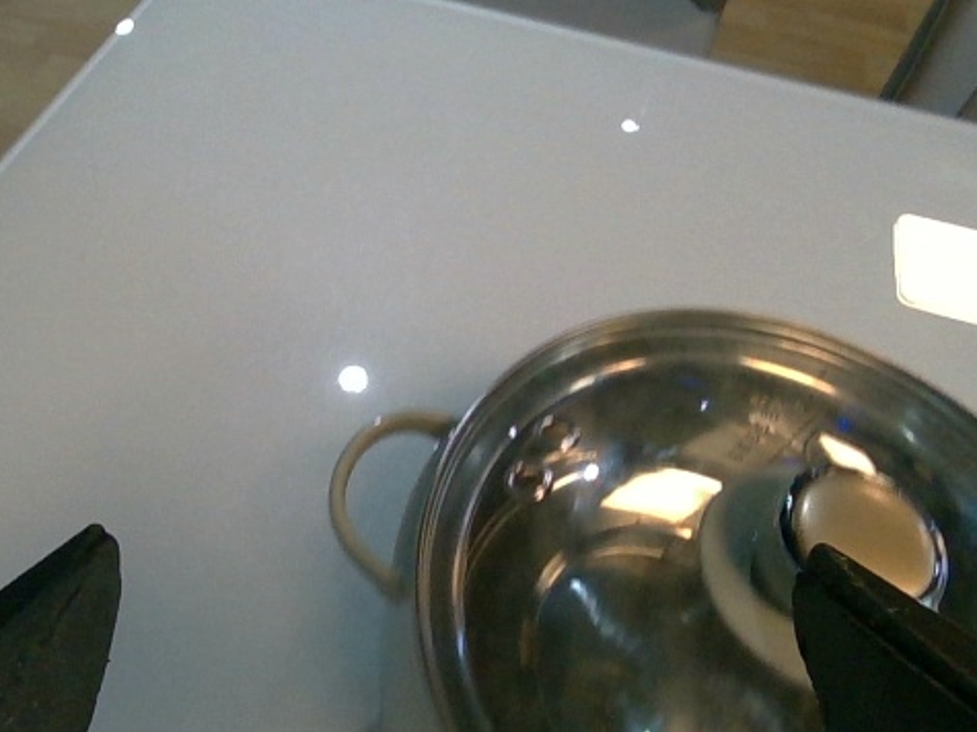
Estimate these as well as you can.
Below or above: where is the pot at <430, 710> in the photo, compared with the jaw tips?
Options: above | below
below
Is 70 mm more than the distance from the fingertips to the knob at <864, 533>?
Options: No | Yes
No
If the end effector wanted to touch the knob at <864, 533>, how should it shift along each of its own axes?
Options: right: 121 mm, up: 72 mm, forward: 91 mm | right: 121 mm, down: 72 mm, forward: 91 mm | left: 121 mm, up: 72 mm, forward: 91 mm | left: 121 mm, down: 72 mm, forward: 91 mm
right: 121 mm, down: 72 mm, forward: 91 mm
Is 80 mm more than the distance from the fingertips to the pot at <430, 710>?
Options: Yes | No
No
